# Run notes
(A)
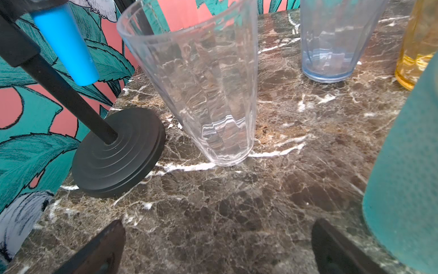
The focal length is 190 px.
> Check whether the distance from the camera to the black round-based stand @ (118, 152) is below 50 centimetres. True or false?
true
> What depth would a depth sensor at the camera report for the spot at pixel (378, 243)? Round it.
14 centimetres
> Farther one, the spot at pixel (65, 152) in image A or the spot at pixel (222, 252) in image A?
the spot at pixel (65, 152) in image A
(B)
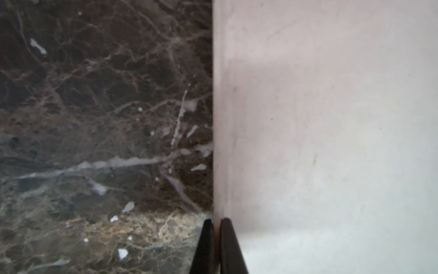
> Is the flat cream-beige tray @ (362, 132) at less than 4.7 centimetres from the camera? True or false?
false
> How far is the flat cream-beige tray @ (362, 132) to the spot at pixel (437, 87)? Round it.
4 centimetres
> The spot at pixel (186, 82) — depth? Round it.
10 centimetres
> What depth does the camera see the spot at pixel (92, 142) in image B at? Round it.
11 centimetres
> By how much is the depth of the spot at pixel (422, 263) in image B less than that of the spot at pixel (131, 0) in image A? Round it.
26 centimetres
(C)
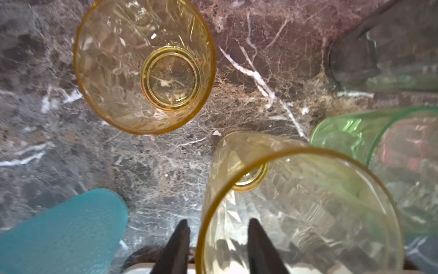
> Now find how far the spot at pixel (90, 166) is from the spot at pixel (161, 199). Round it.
8 centimetres
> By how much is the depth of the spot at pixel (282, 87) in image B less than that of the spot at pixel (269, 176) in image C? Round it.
12 centimetres
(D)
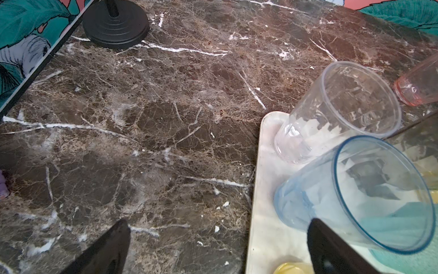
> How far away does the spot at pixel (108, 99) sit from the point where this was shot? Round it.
29 centimetres
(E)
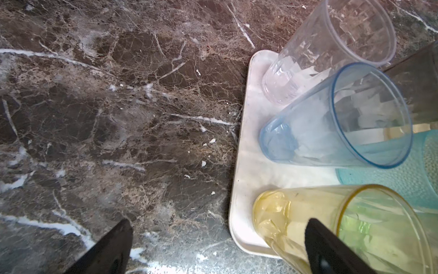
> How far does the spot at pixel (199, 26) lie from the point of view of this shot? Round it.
29 centimetres
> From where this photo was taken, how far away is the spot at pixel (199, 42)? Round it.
28 centimetres
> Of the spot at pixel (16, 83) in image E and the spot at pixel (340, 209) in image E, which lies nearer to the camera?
the spot at pixel (340, 209) in image E
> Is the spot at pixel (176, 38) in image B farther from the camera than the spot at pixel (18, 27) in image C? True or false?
false
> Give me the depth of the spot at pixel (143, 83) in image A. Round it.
32 centimetres
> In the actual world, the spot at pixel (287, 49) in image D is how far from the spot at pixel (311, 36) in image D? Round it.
8 centimetres
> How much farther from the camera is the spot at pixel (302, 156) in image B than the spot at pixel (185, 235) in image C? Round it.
2 centimetres
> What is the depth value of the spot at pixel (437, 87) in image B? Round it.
10 centimetres
